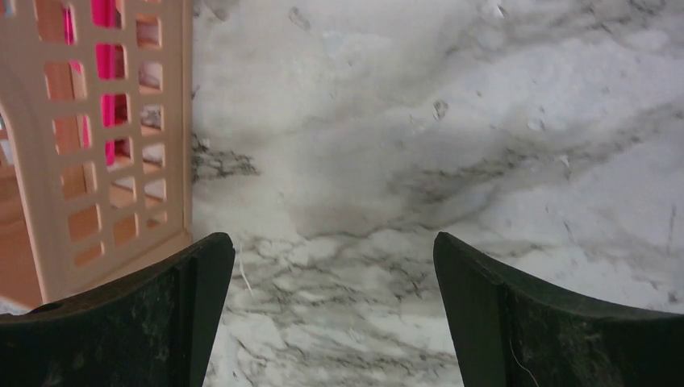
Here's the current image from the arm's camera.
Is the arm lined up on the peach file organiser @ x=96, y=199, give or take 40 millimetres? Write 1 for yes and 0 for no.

0

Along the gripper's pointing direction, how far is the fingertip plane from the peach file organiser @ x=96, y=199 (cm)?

About 2 centimetres.

